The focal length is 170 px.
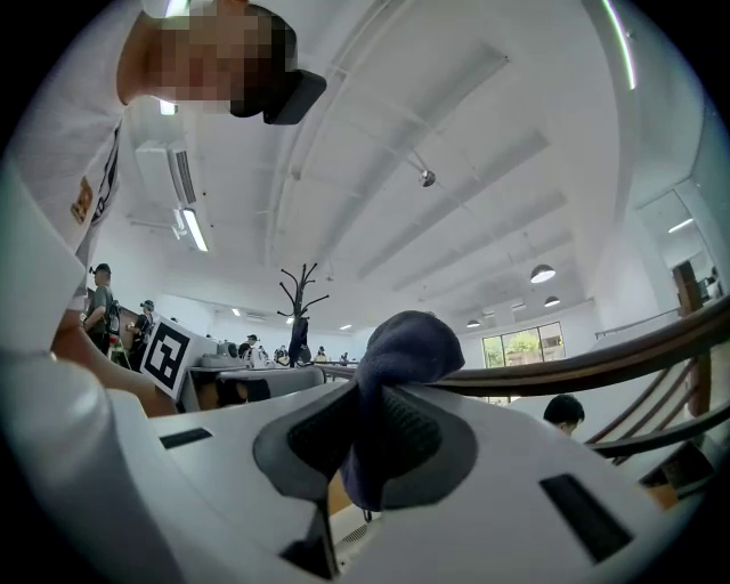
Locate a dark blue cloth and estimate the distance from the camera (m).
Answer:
(402, 348), 0.106 m

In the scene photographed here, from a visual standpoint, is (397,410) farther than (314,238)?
No

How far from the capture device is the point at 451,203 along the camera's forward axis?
3426 mm

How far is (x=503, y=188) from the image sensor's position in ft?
9.370

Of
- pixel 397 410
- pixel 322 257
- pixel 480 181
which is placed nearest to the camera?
pixel 397 410

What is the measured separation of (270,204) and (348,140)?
6.740 ft

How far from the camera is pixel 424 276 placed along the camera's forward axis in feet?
19.047

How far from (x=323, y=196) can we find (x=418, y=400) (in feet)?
13.269

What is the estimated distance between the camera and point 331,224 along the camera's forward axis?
406.3 centimetres

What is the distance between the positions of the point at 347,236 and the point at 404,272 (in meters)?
2.362

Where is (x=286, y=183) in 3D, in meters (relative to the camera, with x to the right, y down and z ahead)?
(-1.532, -2.202, 2.822)

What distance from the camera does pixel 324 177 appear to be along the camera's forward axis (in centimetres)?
294.5

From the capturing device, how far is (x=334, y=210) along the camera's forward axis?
12.149 feet

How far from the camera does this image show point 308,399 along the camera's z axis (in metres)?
0.074

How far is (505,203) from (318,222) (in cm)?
458.2

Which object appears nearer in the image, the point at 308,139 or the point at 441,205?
the point at 308,139

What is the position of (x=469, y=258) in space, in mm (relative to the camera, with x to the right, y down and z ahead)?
(3203, -1189, 4830)

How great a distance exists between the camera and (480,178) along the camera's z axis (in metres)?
2.835
